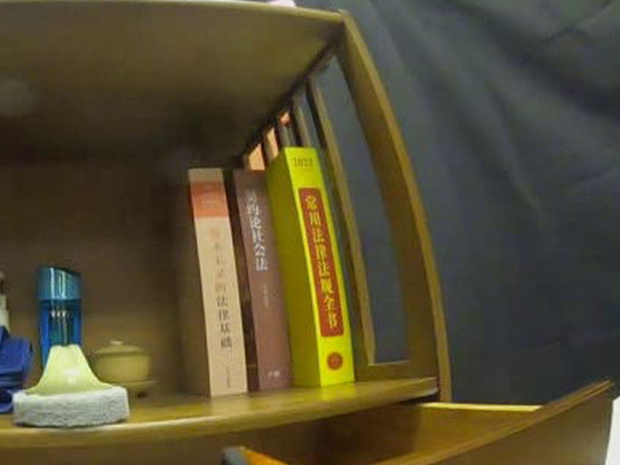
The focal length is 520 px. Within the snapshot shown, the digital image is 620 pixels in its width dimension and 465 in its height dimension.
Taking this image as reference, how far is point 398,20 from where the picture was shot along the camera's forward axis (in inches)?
57.55

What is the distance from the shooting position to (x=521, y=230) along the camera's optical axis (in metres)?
1.202

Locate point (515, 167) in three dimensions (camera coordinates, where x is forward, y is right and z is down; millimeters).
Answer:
(1219, 524, -176)

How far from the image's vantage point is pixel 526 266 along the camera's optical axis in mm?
1184

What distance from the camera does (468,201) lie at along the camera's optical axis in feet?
4.337

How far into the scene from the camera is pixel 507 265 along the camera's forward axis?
1.235m

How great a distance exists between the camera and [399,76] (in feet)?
4.461

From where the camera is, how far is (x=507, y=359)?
1.184 m

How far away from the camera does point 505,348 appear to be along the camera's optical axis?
1196mm

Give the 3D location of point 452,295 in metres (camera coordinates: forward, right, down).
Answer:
(1.246, 0.358, 0.163)

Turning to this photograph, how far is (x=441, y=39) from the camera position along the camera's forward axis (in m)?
1.382
